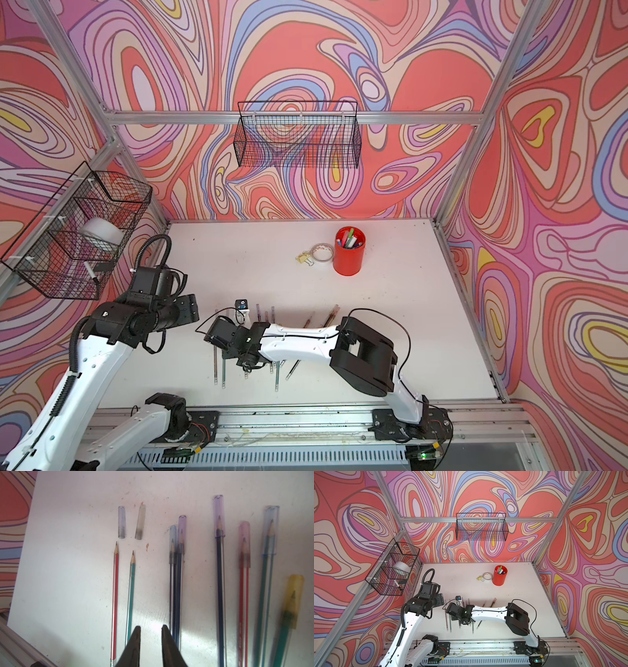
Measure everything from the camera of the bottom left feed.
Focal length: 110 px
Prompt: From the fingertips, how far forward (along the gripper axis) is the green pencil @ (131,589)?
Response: Approximately 0.072 meters.

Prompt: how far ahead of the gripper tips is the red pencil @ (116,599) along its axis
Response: Approximately 0.071 meters.

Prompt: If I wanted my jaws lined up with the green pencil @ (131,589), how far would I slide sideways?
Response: 0.032 meters left.

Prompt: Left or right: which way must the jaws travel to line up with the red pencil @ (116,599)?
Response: Left.

